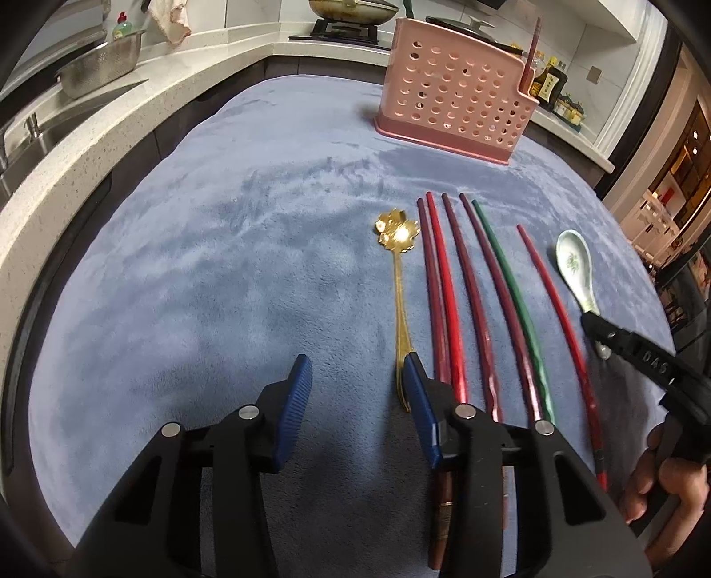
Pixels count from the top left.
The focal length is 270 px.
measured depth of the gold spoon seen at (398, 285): 156 millimeters
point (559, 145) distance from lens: 677 millimeters
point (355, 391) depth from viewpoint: 119 millimeters
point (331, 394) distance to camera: 117 millimeters
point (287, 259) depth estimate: 150 millimeters
